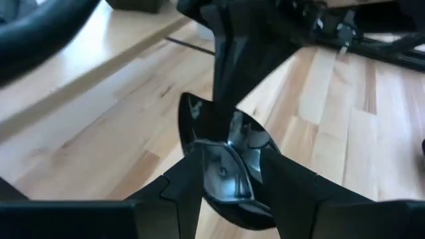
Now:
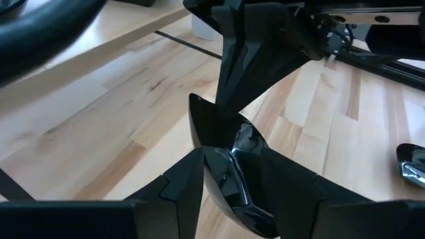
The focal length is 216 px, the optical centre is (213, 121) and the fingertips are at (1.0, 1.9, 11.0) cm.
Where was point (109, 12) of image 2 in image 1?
[116, 23]
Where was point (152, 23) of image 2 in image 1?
[160, 31]
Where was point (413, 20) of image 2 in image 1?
out of view
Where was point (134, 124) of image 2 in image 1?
[147, 133]
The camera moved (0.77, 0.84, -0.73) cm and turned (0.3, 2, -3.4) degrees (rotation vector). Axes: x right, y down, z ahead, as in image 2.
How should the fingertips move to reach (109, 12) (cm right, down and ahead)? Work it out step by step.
Same point in image 1: (116, 23)
Lens distortion: small
Without the rotation = (116, 23) rotated by (-0.3, -2, 3.4) degrees = (113, 17)
Shift in y = 17 − 12 = 5 px, too small to triangulate
Estimated depth ≈ 22.6 cm
Right of the camera ≈ -11.1 cm
Down from the camera ≈ -11.5 cm
From the fingertips = (right, down, depth) − fingertips = (-11.1, -11.5, 22.6) − (1.0, 1.9, 11.0) = (-12.1, -13.4, 11.6) cm
If I closed now, would that point be between the fingertips? no
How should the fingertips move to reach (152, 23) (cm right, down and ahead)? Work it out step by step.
Same point in image 1: (160, 31)
Lens distortion: small
Without the rotation = (160, 31) rotated by (-0.3, -2, 3.4) degrees = (158, 28)
Shift in x = 158 − 152 = 6 px, too small to triangulate
Estimated depth ≈ 22.7 cm
Right of the camera = (x − centre x) × depth / focal length = (152 − 213) × 22.7 / 216 = -6.4 cm
Down from the camera = (y − centre y) × depth / focal length = (23 − 121) × 22.7 / 216 = -10.3 cm
From the fingertips = (right, down, depth) − fingertips = (-6.4, -10.3, 22.7) − (1.0, 1.9, 11.0) = (-7.4, -12.2, 11.7) cm
If I closed now, would that point be between the fingertips? no
